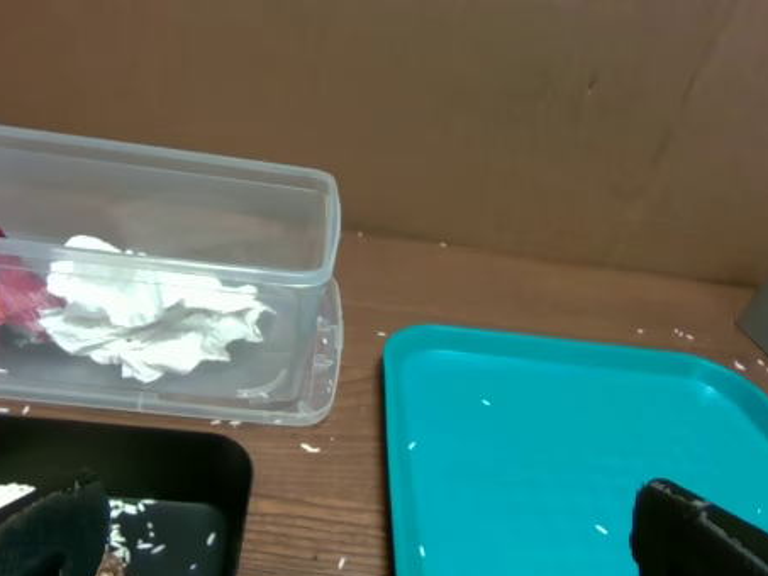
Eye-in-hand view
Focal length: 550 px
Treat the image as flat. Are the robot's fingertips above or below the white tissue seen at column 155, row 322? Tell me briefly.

In the image, the robot's fingertips are below the white tissue seen at column 155, row 322.

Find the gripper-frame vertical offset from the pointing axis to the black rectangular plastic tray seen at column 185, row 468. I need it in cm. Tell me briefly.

It's 11.7cm down.

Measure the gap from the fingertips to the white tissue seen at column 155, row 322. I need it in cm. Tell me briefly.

About 26.2cm straight-line.

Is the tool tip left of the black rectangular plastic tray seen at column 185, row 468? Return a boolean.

false

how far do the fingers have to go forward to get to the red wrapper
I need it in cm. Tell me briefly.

Around 20.7cm to go.

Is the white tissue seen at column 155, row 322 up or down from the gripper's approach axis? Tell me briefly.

Go down.

